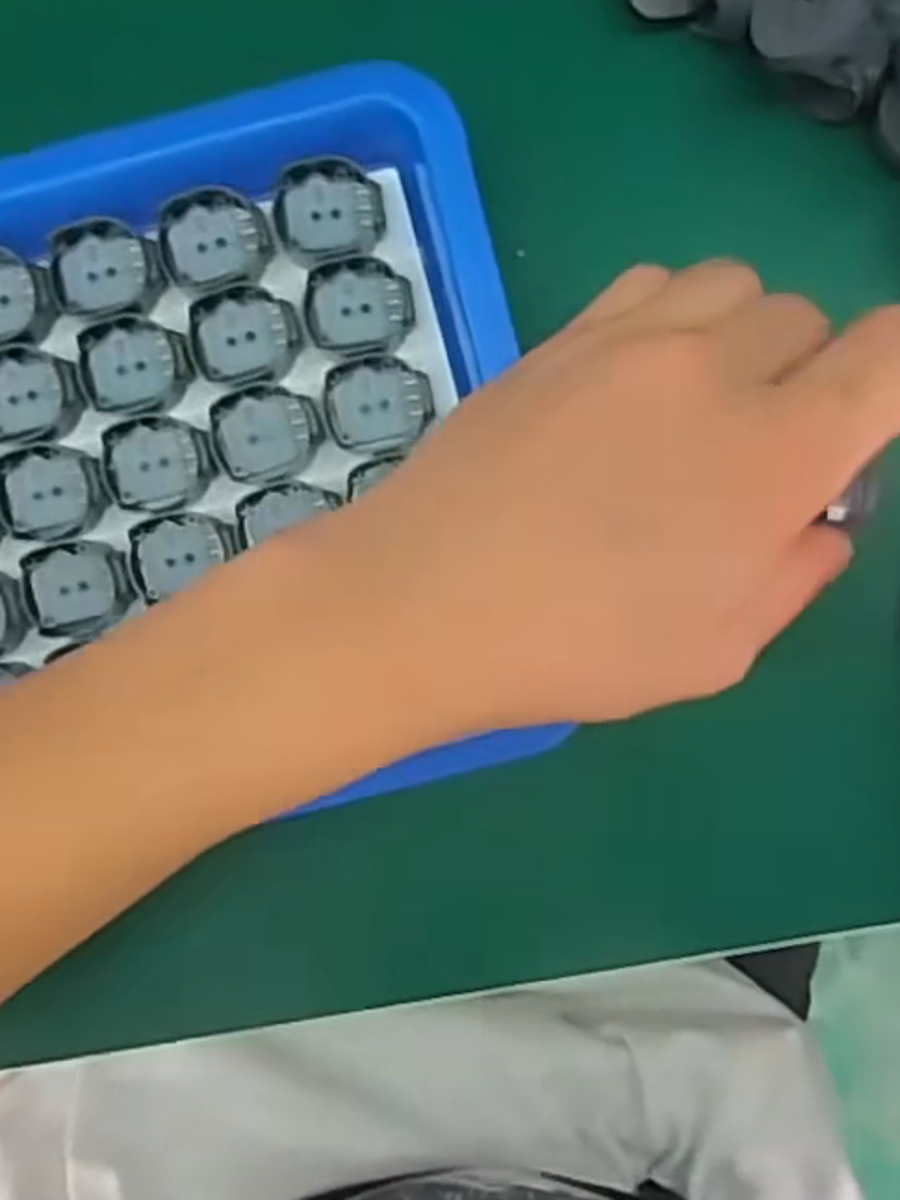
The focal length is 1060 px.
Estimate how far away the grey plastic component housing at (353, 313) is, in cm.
27.5
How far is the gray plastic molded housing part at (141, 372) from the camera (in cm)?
27.4
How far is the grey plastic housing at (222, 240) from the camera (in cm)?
27.3
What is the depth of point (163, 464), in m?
0.28
